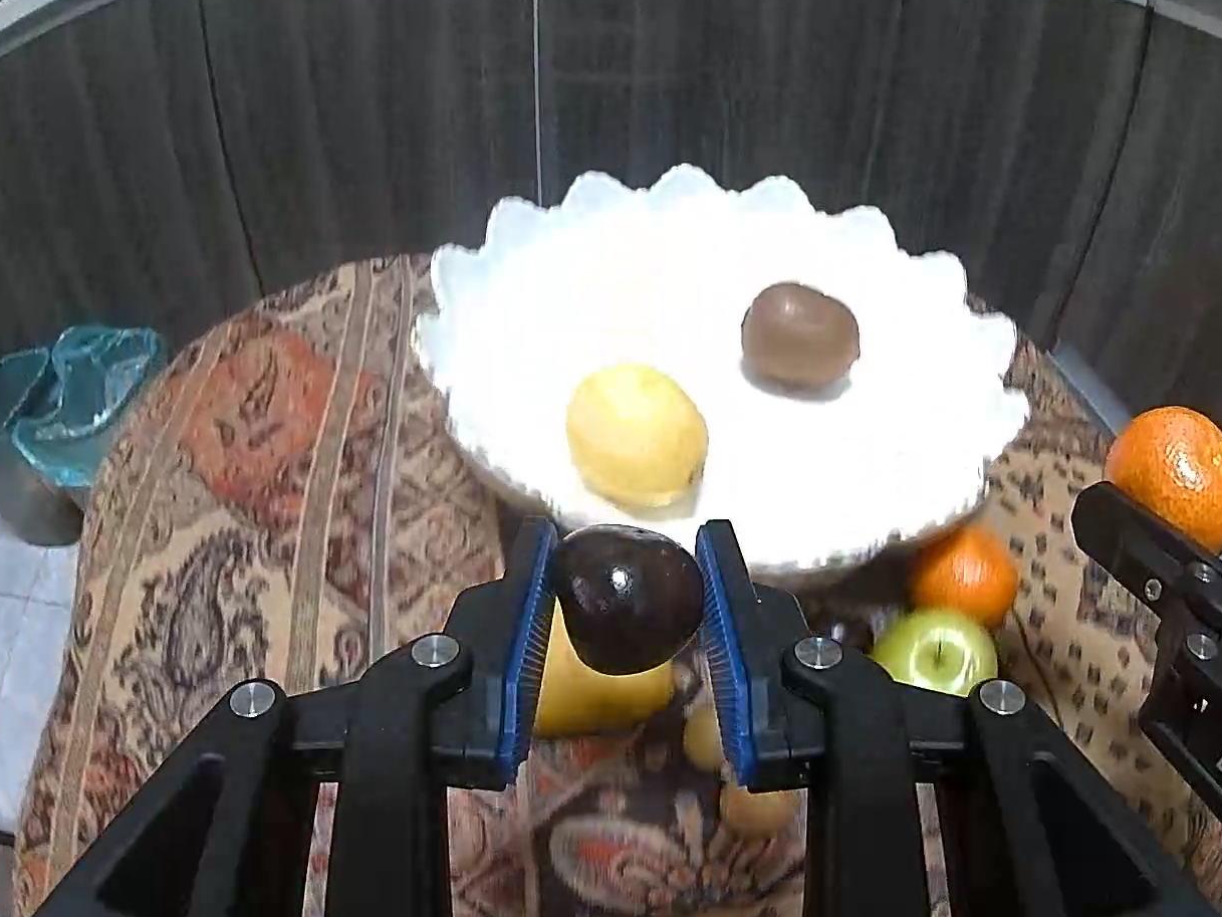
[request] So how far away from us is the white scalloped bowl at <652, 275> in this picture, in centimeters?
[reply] About 38 cm.
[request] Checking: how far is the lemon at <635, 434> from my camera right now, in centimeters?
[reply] Looks like 23 cm.
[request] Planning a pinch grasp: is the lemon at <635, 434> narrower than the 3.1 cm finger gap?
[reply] No
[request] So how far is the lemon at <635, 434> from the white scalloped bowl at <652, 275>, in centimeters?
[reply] Around 17 cm.
